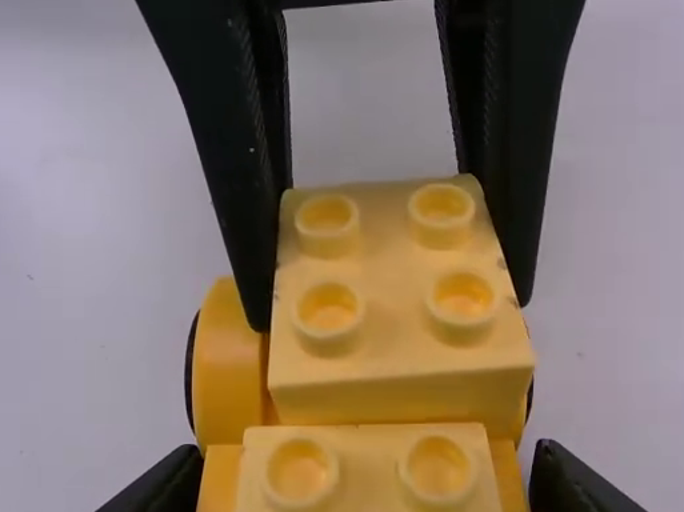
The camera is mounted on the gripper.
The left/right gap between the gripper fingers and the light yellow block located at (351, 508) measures 0.002 metres left.
